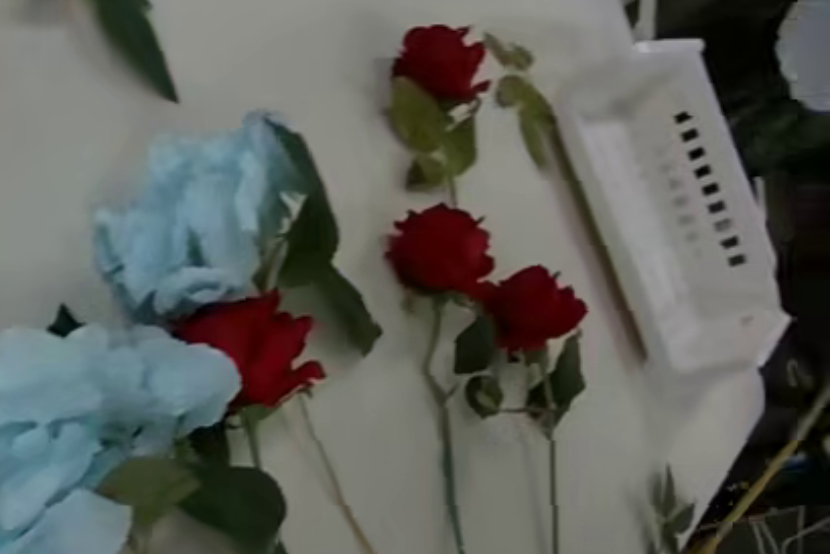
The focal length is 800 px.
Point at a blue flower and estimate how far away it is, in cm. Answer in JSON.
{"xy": [7, 500], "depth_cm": 29.7}
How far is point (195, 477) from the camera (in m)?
0.310
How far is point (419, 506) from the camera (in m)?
0.573
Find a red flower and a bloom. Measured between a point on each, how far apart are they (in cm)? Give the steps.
Red flower: at (266, 345), depth ≈ 41.3 cm
Bloom: at (443, 61), depth ≈ 65.1 cm
Offset across the image ≈ 27.2 cm
Depth offset = 65.1 − 41.3 = 23.8 cm
Total distance = √(offset across the image² + depth offset²) = √(27.2² + 23.8²) = 36.1 cm
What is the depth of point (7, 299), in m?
0.391
